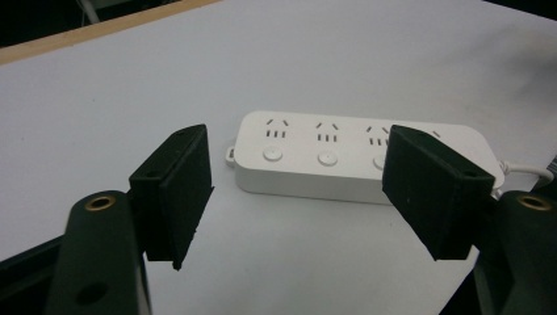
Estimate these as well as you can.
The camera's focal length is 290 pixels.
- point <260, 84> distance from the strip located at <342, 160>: 16 centimeters
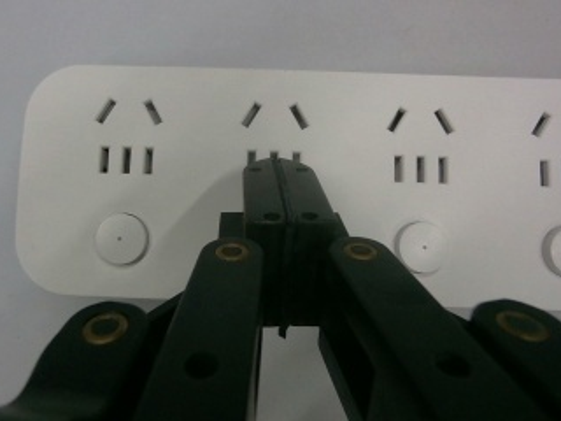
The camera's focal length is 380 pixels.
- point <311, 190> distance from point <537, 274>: 7 centimeters
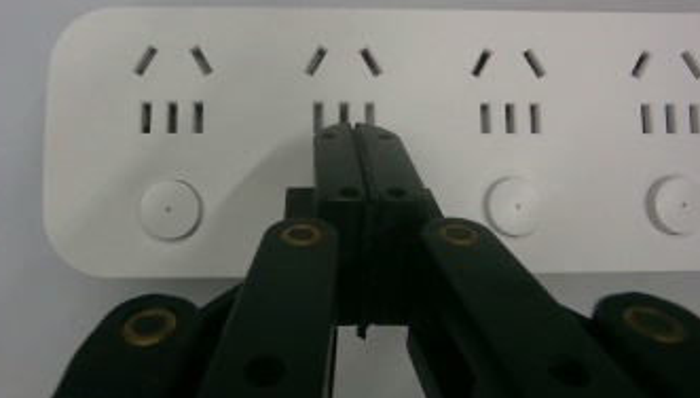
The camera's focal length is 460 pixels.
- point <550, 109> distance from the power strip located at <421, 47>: 4 centimeters
